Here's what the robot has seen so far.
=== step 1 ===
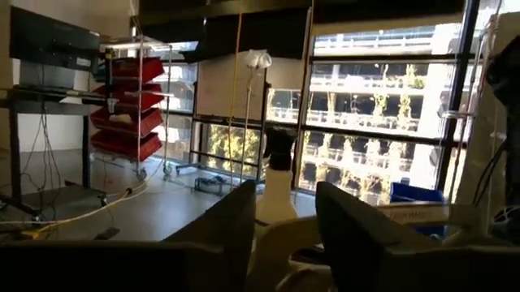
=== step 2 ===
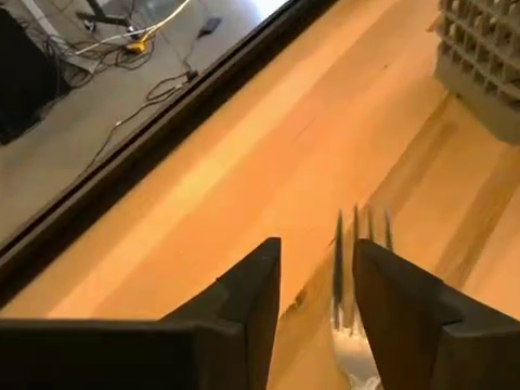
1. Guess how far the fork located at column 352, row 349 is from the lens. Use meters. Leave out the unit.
0.15
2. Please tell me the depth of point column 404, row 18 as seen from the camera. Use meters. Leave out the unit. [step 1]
2.65
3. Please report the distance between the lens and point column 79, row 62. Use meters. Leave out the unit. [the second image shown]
2.10
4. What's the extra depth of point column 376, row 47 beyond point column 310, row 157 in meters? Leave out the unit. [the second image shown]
0.04
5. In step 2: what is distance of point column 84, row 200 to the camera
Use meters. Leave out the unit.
0.23
